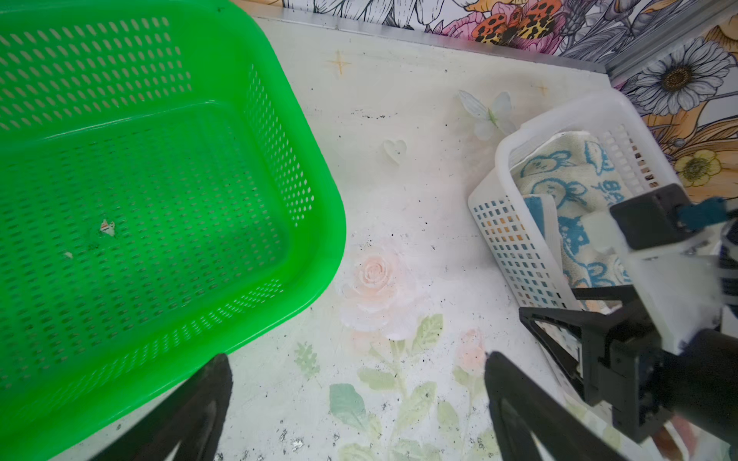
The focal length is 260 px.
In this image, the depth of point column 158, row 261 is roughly 24.5cm.
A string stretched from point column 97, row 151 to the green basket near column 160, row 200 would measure 7.0cm.
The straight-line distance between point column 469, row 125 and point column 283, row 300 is 36.2cm.
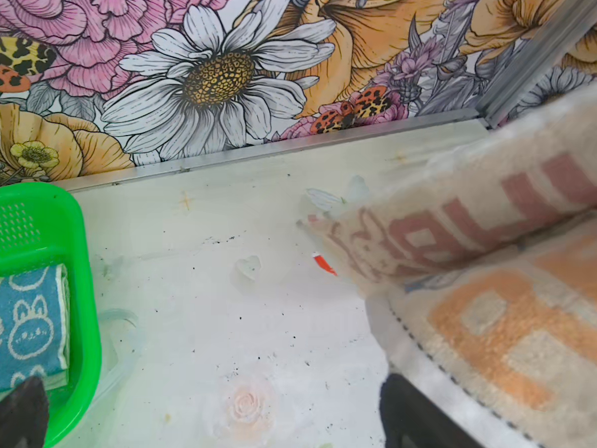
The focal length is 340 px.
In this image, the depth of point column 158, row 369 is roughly 38.0cm.
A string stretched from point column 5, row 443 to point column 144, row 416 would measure 34.4cm.
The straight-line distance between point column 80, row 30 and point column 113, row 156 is 19.7cm.
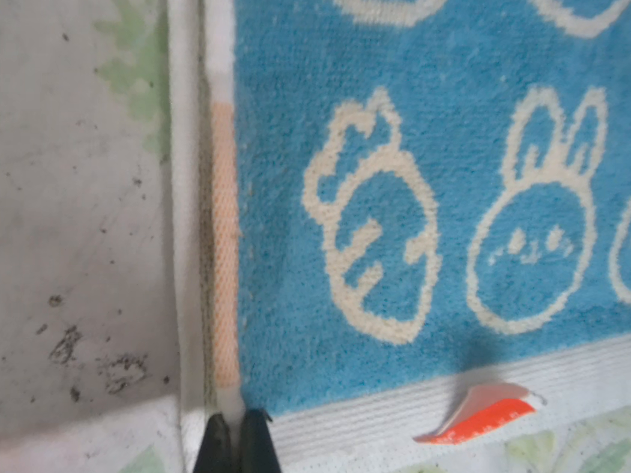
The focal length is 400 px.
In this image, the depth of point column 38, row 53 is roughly 7.1cm.
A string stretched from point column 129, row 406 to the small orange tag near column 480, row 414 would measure 10.2cm.
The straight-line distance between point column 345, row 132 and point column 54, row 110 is 6.6cm.
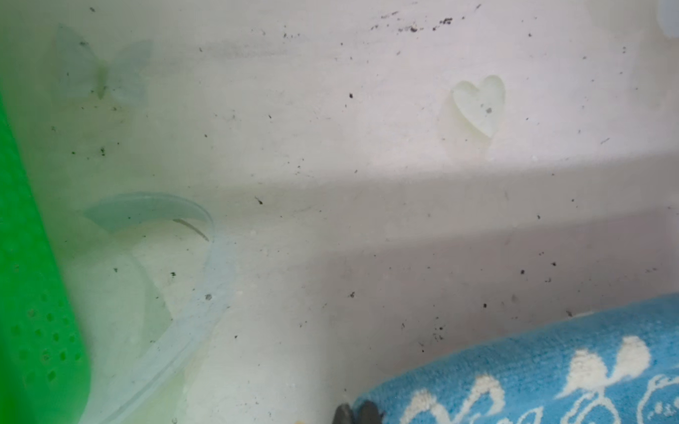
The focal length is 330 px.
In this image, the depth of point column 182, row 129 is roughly 17.2cm.
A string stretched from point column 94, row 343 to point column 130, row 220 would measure 5.6cm.
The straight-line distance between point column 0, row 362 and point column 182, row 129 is 11.9cm.
